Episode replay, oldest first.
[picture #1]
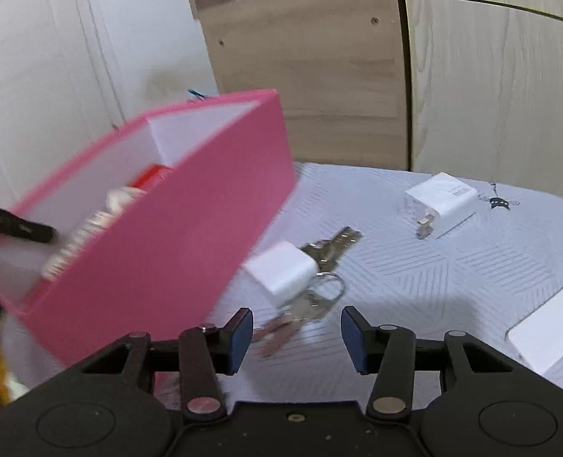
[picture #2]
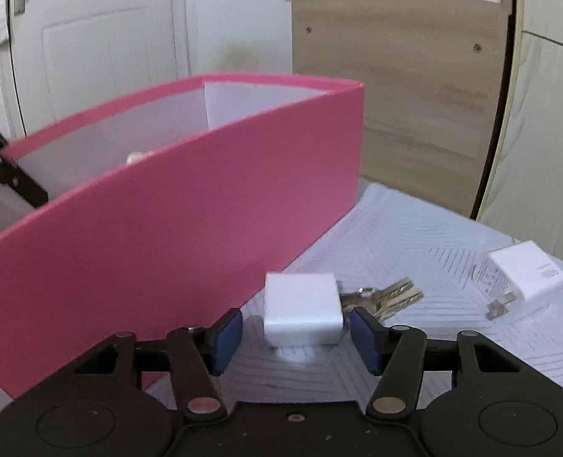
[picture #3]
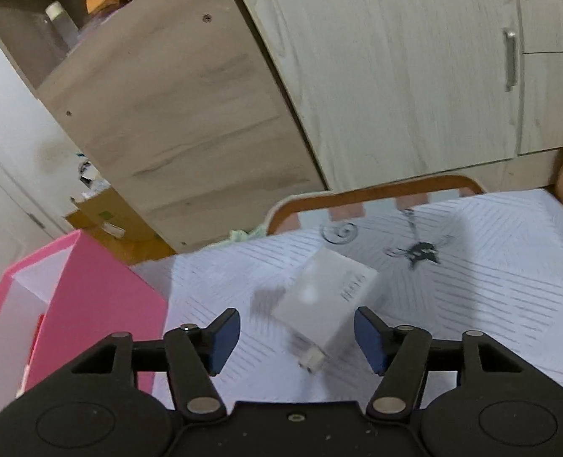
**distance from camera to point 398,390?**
Approx. 59mm

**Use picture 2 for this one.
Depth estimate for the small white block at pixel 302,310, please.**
Approx. 154mm

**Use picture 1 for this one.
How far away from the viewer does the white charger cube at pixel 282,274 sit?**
Approx. 223mm

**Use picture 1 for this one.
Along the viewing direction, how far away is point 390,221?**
Approx. 275mm

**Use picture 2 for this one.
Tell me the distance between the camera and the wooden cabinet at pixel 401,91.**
Approx. 526mm

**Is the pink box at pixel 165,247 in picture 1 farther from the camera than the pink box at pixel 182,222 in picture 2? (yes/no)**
Yes

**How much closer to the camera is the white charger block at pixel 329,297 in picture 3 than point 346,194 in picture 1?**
141mm

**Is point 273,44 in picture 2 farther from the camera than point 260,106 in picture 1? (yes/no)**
Yes

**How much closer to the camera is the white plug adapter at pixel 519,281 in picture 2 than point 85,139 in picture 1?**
1077mm

